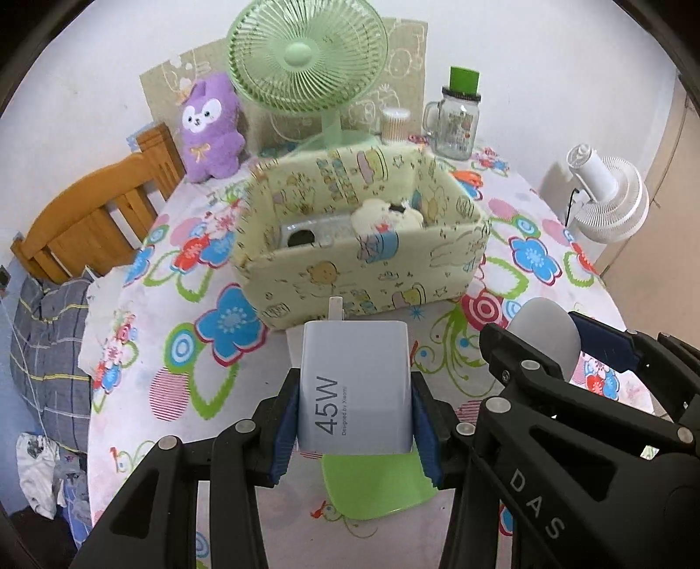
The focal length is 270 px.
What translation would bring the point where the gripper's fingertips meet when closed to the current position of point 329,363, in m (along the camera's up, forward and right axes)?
(0.012, -0.026, -0.009)

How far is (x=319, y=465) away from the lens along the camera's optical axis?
0.18 metres

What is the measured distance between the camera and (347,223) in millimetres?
307

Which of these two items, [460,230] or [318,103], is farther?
[318,103]

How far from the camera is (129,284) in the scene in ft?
0.98

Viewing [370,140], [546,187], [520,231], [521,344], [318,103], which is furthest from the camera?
[546,187]

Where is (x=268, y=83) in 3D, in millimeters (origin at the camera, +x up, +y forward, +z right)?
(290, 249, -111)

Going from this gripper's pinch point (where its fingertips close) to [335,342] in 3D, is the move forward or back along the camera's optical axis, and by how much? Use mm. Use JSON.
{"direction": "back", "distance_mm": 22}

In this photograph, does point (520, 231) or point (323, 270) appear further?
point (520, 231)

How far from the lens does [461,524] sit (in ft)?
0.14

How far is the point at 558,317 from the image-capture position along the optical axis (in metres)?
0.11

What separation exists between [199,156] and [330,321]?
1.585 feet

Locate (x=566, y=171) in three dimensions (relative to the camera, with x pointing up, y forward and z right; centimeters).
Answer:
(43.6, 58.3, 69.1)

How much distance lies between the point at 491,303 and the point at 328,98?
0.33m

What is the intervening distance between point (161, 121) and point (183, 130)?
0.386 feet

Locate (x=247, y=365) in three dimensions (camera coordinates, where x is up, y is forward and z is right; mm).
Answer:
(-54, 231, -97)

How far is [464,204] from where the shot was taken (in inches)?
8.05

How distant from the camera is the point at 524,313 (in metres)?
0.12

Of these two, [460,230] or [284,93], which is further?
[284,93]

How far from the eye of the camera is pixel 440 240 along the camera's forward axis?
7.04 inches

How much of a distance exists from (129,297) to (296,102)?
35.6 cm

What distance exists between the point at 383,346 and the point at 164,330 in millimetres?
273

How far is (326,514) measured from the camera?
159 millimetres

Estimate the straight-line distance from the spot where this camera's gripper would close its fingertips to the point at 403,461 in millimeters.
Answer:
100

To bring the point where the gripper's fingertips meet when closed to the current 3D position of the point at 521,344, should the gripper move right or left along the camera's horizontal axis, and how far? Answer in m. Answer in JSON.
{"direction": "right", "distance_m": 0.067}

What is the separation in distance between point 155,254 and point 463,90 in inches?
22.42

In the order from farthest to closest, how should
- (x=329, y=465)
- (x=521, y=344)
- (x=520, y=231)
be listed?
(x=520, y=231) → (x=329, y=465) → (x=521, y=344)
